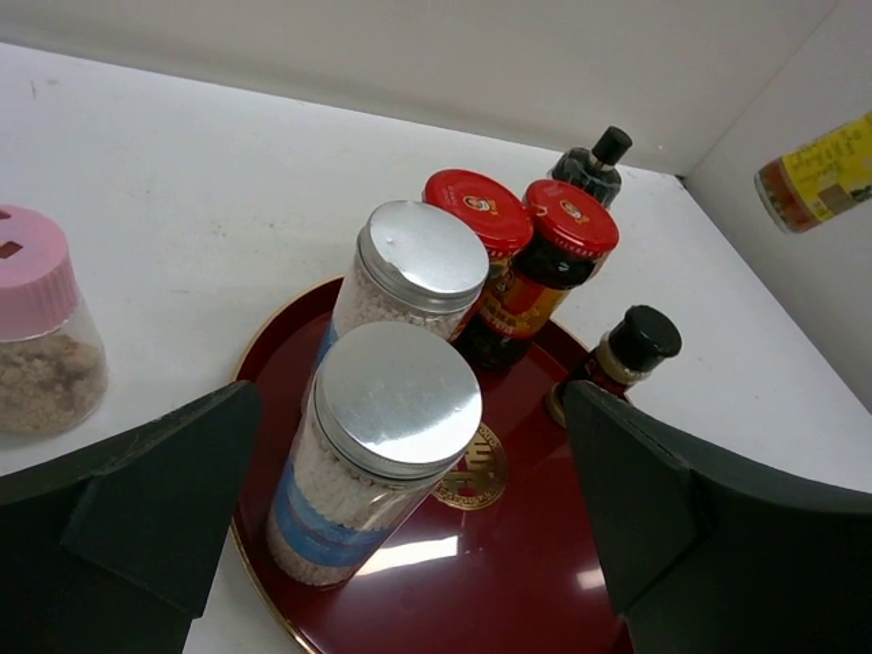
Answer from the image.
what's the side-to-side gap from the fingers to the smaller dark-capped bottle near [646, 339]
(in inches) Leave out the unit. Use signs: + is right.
5.5
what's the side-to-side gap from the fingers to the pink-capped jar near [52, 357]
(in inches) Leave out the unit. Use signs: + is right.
-6.5
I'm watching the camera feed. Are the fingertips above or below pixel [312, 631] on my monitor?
Above.
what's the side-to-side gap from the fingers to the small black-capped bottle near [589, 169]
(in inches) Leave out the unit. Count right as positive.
5.6
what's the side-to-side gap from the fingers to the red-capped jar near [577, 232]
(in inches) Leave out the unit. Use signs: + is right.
3.7
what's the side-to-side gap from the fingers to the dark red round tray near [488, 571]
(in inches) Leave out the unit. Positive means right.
1.6
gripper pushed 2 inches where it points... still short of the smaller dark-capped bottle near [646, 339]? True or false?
True.
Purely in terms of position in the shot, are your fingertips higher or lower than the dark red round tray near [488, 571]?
Higher.
